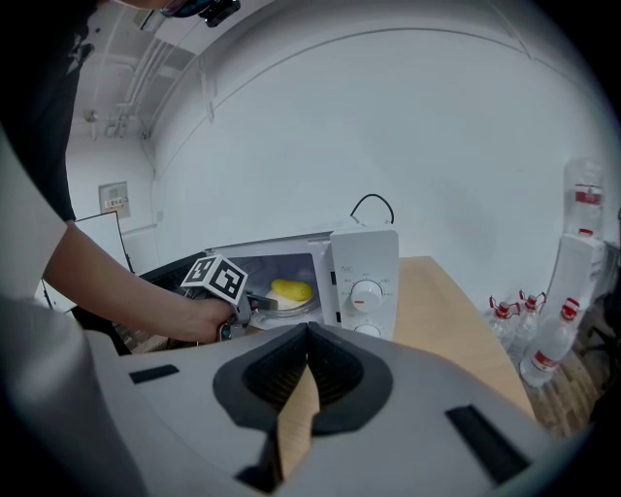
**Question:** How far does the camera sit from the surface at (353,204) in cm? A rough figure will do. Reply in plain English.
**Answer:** Around 68 centimetres.

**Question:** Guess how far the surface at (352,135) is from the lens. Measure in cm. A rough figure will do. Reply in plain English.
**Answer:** It's roughly 58 centimetres from the lens.

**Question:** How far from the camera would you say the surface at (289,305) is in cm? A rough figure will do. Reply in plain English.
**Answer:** Depth: 35 centimetres.

